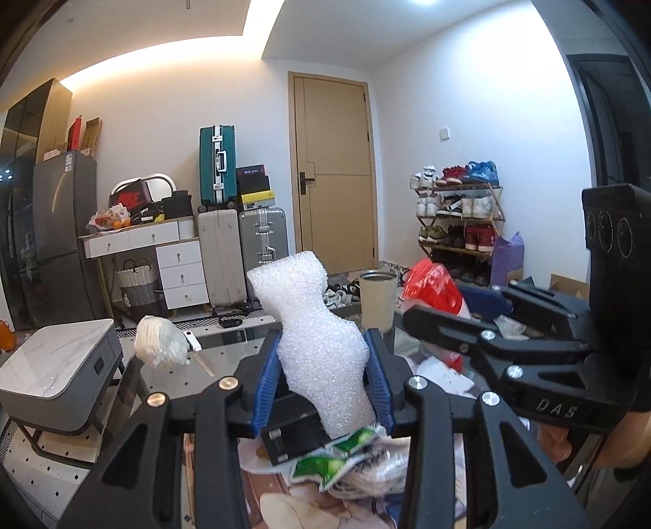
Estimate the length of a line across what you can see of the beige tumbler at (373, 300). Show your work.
True span ~ 7.3 cm
Endpoints: (360, 299), (394, 302)
Apparent span = sqrt((394 - 360)**2 + (302 - 299)**2) = 34 px
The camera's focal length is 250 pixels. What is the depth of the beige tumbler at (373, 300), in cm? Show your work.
Distance = focal length * true span / apparent span = 250 * 7.3 / 34 = 53.7 cm
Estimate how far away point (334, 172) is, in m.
2.328
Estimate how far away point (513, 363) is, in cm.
8.3
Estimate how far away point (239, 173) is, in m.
1.721
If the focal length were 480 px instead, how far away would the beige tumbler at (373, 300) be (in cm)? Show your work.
Distance = focal length * true span / apparent span = 480 * 7.3 / 34 = 103.1 cm
